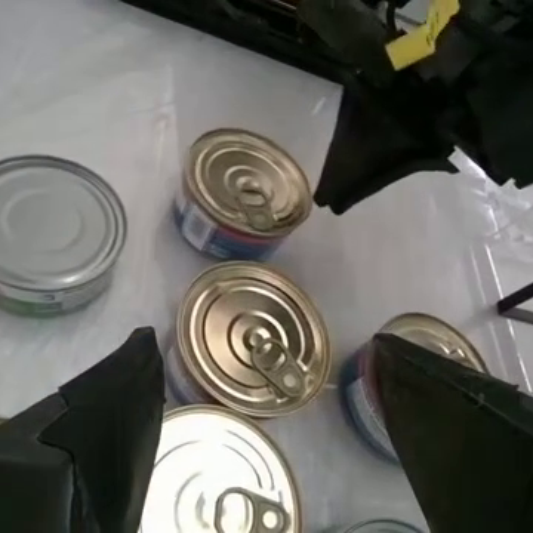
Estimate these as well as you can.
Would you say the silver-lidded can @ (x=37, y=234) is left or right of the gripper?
Looks like left.
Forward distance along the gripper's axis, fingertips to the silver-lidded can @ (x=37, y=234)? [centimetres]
That'd be 14.1 cm.
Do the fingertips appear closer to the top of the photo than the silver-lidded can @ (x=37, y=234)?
No.
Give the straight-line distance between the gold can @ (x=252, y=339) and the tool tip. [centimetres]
14.0 cm, roughly.
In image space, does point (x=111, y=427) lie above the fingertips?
No.
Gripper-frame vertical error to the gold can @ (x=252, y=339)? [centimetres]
Go 6.7 cm down.
